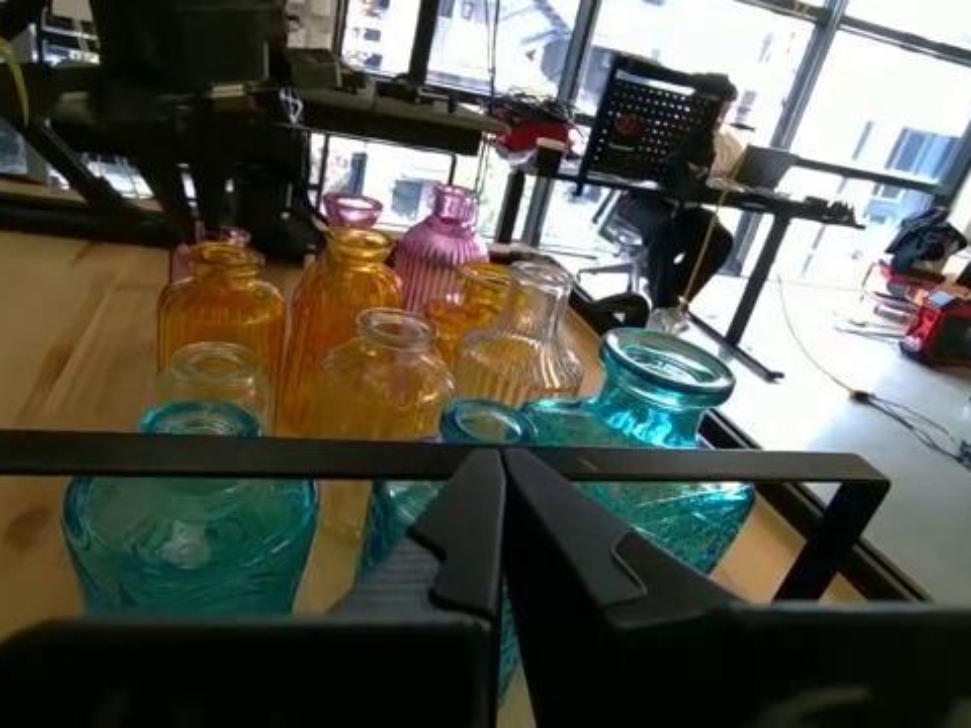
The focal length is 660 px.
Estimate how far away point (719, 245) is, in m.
3.333
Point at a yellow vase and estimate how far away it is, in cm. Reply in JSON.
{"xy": [460, 314], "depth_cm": 36.1}
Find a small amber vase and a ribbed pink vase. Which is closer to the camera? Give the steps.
Small amber vase: pixel (217, 306), depth ≈ 31.2 cm
Ribbed pink vase: pixel (437, 245), depth ≈ 41.6 cm
Comparison: 31.2 < 41.6
Closer: small amber vase
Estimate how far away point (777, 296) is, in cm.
425.6
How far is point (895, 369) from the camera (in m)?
3.614
